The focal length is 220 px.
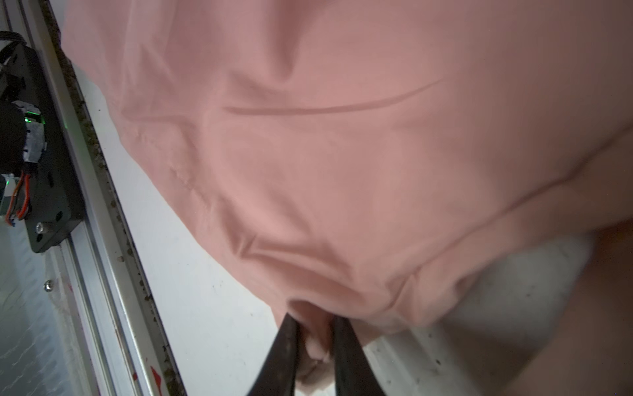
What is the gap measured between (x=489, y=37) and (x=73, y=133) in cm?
31.9

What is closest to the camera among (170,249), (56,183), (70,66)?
(170,249)

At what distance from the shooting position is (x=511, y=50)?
3.47 inches

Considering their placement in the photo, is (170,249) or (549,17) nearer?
(549,17)

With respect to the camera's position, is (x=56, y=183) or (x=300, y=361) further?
(x=56, y=183)

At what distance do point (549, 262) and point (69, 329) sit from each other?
1.115ft

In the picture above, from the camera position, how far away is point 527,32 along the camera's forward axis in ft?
0.284

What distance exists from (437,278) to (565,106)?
0.079 metres

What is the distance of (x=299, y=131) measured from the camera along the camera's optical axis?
111 mm

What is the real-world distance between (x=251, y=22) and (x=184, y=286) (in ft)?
0.530

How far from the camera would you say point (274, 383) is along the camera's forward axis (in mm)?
60

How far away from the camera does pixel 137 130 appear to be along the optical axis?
0.156 meters

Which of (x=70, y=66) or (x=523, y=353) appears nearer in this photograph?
(x=523, y=353)

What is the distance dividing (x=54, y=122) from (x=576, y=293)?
0.384 metres

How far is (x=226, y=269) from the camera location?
13.5cm

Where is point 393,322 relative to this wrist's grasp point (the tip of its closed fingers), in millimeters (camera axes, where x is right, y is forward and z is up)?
(37, 10, -6)

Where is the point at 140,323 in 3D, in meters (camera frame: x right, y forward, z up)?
(-0.139, 0.175, -0.096)

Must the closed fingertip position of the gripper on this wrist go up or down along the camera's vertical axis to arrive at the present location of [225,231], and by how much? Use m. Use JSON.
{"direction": "up", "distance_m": 0.031}

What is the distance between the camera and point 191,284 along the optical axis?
155 millimetres

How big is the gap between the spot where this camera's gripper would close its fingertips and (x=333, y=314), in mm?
9

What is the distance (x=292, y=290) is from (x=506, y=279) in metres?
0.093

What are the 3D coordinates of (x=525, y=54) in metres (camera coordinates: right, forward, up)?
(0.083, 0.087, 0.051)

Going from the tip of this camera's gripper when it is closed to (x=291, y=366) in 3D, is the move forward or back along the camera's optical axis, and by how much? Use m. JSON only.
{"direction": "back", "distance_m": 0.028}

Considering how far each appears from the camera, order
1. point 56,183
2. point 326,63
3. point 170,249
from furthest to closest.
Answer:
point 56,183
point 170,249
point 326,63

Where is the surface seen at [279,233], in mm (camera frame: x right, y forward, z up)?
(-18, 113, -18)

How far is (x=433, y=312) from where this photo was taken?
0.330 feet

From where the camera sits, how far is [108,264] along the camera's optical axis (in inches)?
7.22
